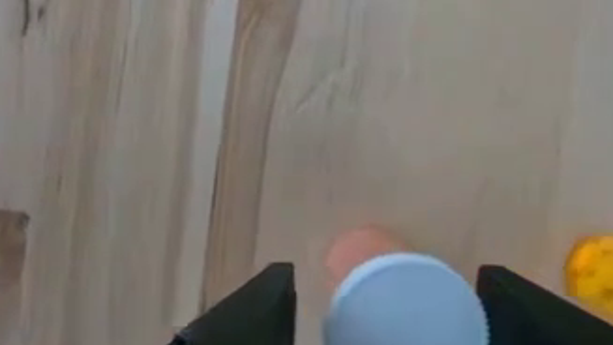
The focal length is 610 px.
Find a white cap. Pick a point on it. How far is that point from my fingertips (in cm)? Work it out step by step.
Where the fingertips would meet: at (397, 295), depth ≈ 11.0 cm
White cap: at (405, 323), depth ≈ 8.8 cm
Ahead = object depth - fingertip depth = 8.8 - 11.0 = -2.2 cm
Right of the fingertips ≈ -0.1 cm
Down from the fingertips ≈ 0.0 cm
Straight-line distance = sqrt(ahead^2 + right^2 + down^2) = sqrt((-2.2)^2 + (-0.1)^2 + 0.0^2) = 2.2 cm
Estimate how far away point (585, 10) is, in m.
0.159
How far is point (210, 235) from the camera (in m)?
0.150
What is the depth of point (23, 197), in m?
0.145
